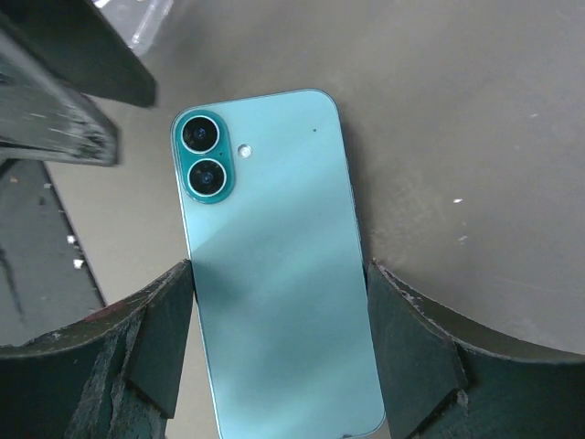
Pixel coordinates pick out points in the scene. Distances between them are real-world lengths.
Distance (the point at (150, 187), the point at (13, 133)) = 10.1 cm
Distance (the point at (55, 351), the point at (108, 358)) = 1.2 cm
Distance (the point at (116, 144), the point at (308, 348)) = 10.4 cm
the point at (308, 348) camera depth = 14.5 cm
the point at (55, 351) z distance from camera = 6.4 cm
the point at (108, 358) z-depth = 7.4 cm
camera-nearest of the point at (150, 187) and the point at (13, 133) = the point at (13, 133)
